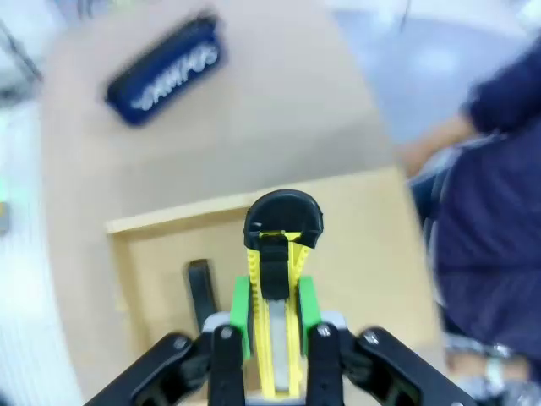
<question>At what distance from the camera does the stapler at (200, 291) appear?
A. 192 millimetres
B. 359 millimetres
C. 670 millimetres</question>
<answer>B</answer>
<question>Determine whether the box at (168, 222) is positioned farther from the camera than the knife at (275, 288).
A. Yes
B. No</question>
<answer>A</answer>
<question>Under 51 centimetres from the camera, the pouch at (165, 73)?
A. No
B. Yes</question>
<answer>B</answer>
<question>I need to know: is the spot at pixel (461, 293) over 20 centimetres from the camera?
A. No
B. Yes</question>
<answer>B</answer>
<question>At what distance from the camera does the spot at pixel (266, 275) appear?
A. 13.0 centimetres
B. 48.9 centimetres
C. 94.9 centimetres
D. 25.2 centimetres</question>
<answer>A</answer>
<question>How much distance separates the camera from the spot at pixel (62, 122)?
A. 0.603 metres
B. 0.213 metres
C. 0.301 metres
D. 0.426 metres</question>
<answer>D</answer>
